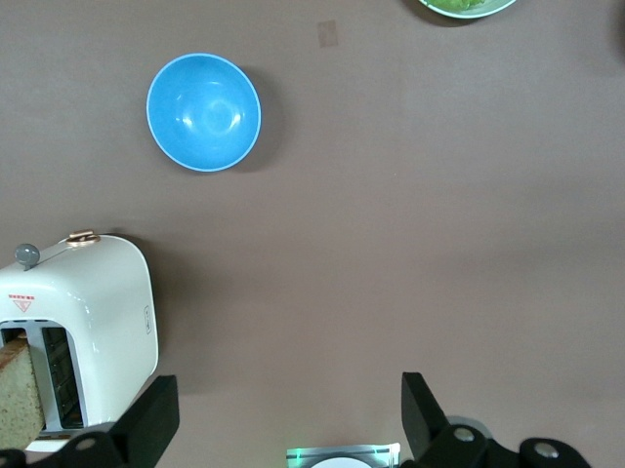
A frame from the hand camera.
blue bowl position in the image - x=204, y=112
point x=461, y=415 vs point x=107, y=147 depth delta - 129 millimeters
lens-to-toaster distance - 399 millimeters
